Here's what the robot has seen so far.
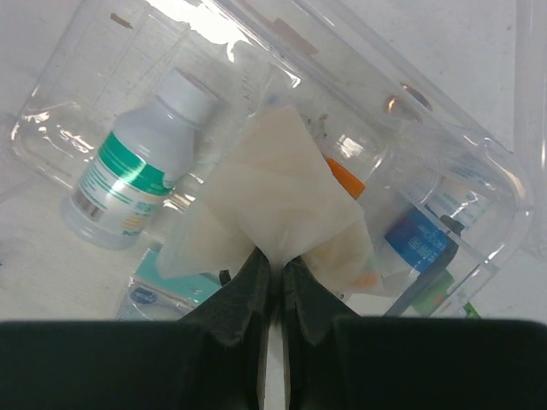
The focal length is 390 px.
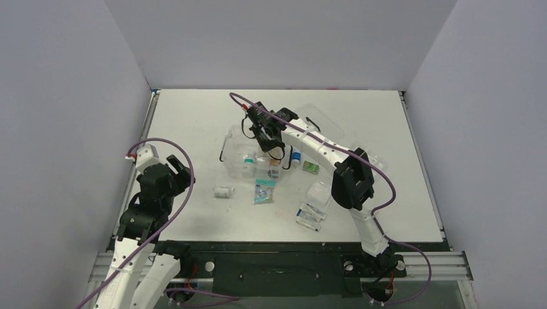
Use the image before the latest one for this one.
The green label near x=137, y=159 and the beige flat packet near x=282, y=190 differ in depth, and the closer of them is the beige flat packet.
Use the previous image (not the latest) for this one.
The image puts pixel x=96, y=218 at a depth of 0.20 m.
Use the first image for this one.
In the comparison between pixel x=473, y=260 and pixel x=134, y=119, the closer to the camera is pixel x=134, y=119.
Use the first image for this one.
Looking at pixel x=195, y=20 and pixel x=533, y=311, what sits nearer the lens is pixel x=195, y=20.
